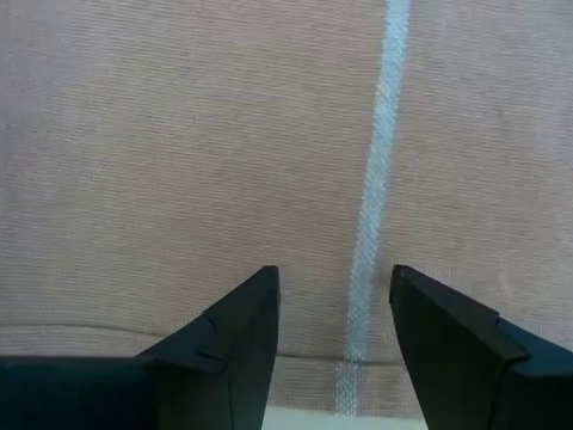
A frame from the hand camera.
What's the depth to point (x=85, y=306)? Report lengths in mm.
121 mm
Of point (x=493, y=315) and the hem at (x=82, y=331), which has the smaller depth?
Point (x=493, y=315)
Find the distance between point (x=463, y=120) and the hem at (x=82, y=331). Report lengths in mm.
134 mm
